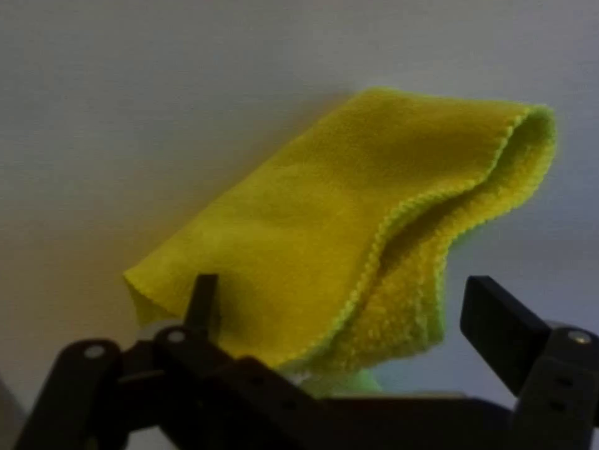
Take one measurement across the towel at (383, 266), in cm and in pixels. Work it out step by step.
True size ≈ 9.0 cm
Endpoints: (289, 143), (440, 339)
Size in pixels = √((440 − 289)² + (339 − 143)²) = 247 px
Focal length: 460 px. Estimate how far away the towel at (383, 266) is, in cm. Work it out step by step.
Distance = focal length × true size / size in pixels = 460 × 9.0 / 247 = 16.8 cm
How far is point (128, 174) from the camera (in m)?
0.209
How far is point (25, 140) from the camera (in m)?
0.210
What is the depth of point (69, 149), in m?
0.208
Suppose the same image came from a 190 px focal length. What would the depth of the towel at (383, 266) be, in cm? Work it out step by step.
Distance = focal length × true size / size in pixels = 190 × 9.0 / 247 = 6.9 cm
